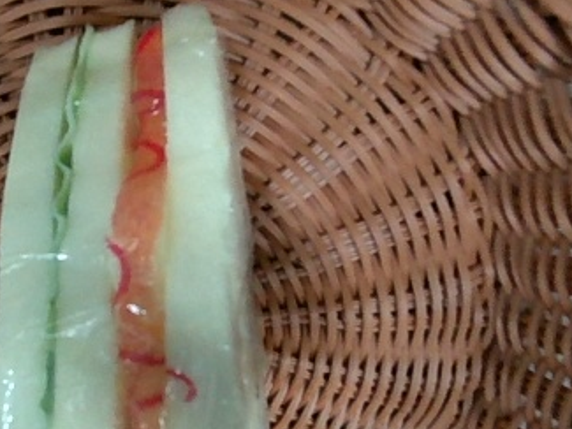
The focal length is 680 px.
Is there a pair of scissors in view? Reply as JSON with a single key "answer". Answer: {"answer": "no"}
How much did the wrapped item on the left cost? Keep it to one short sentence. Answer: I can't tell its price from the photo.
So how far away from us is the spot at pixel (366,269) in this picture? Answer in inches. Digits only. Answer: 7.8
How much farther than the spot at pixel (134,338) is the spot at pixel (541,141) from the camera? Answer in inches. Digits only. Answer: 1.7
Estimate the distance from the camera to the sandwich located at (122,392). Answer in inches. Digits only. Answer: 4.8
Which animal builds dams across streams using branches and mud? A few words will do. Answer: The beaver
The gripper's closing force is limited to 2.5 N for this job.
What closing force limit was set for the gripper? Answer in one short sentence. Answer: The closing force limit is 2.5 N.
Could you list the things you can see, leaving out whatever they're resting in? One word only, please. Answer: Sandwich
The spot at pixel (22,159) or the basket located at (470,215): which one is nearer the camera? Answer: spot at pixel (22,159)
